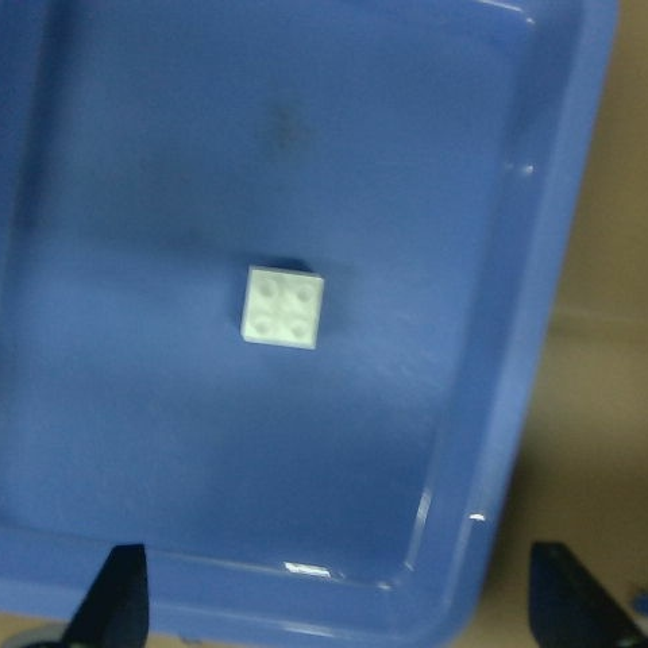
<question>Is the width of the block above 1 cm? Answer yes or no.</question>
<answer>yes</answer>
